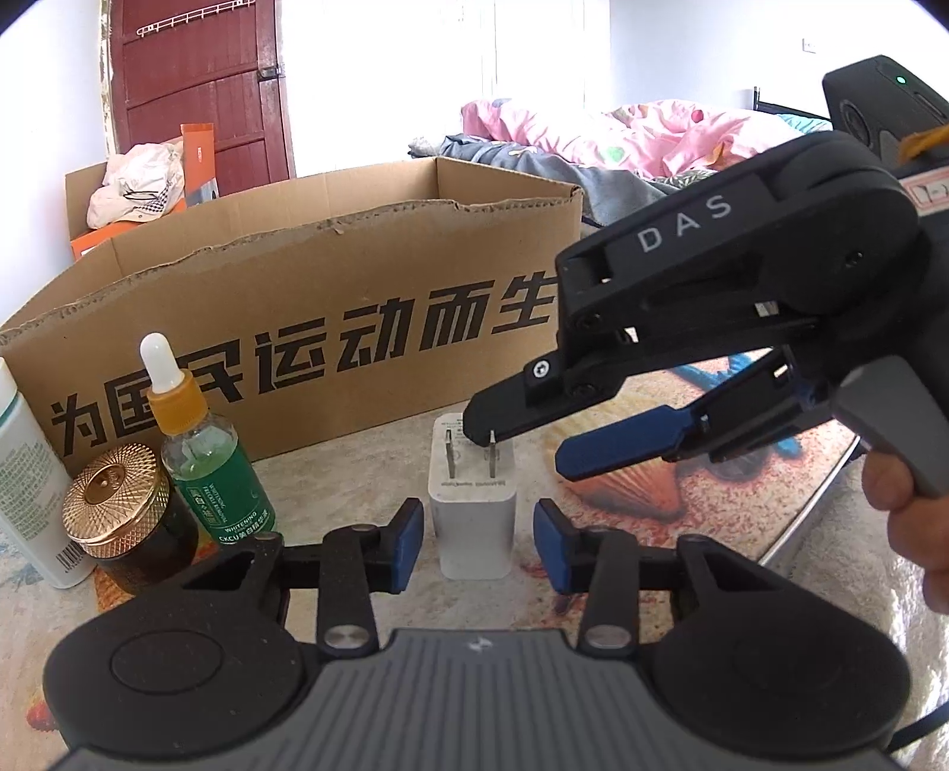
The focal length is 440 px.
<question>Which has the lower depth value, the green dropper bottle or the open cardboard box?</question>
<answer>the green dropper bottle</answer>
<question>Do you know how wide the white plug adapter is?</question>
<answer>24mm</answer>
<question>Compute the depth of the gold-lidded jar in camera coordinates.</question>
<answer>129mm</answer>
